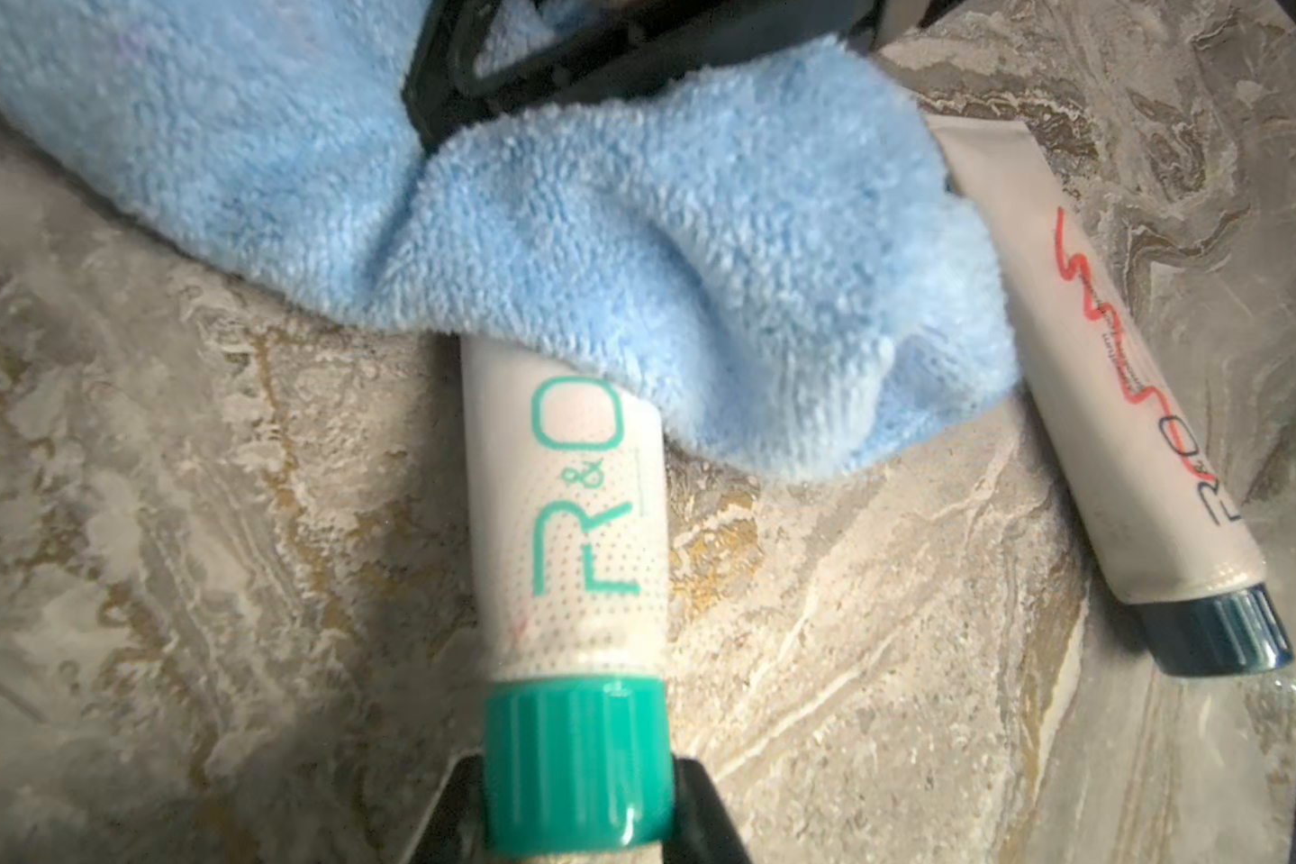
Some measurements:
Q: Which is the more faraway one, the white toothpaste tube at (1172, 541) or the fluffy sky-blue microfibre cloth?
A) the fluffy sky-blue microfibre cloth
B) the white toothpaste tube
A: B)
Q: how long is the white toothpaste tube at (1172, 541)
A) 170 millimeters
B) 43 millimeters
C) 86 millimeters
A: A)
